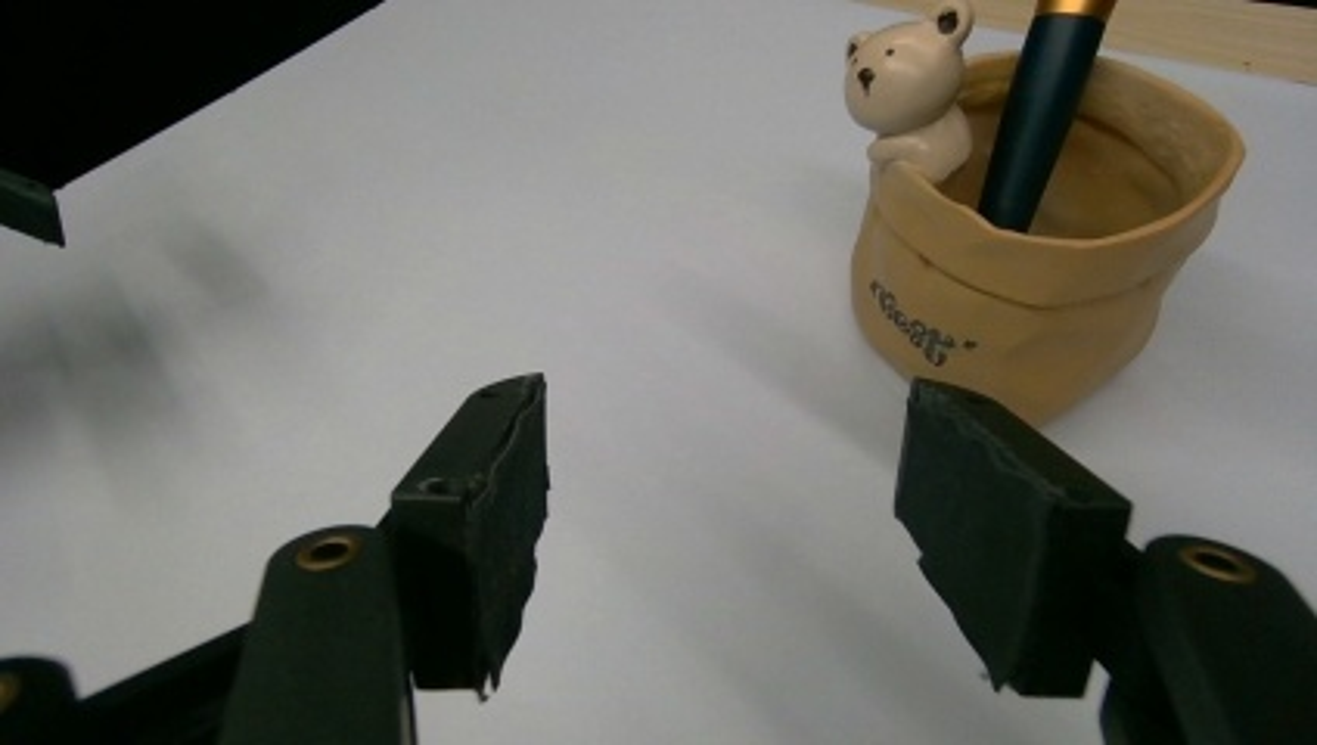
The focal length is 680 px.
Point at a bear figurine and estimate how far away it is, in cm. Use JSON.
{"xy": [902, 57], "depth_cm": 14.9}
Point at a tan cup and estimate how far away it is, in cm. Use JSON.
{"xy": [1007, 315], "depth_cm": 15.9}
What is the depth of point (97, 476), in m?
0.281
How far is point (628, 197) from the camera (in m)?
0.303
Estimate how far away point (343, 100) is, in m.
0.434
